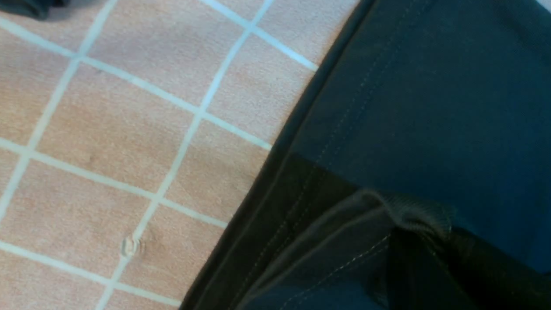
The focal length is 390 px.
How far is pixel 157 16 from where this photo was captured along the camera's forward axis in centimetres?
14.3

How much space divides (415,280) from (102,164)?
0.382 feet

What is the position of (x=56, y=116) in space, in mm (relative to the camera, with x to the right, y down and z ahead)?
(-77, -13, 141)

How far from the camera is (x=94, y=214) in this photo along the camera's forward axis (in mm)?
153

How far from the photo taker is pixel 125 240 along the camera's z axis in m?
0.159

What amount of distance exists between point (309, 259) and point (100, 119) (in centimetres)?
10.2

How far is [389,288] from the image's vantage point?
116mm

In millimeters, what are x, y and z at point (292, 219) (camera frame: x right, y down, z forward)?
(7, 29, 177)

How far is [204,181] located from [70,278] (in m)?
0.063

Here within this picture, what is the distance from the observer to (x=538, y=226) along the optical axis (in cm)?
22.6

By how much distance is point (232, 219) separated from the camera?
17.0cm

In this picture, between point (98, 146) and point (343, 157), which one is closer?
point (98, 146)

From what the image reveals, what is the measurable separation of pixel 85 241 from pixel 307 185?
9.3cm

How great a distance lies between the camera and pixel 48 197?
14.7 centimetres

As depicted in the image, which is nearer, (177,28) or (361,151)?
(177,28)

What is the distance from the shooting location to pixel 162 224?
16.2cm

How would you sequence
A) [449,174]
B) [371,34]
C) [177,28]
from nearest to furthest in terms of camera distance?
1. [177,28]
2. [371,34]
3. [449,174]

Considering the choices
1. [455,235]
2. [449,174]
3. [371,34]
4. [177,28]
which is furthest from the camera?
[449,174]

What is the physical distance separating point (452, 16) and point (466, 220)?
10.2cm

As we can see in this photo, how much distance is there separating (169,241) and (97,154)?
4.6 centimetres

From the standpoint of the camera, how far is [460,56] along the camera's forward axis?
188 mm

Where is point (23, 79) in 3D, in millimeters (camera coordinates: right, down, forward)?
(-85, -26, 135)

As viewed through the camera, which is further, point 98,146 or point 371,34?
point 371,34
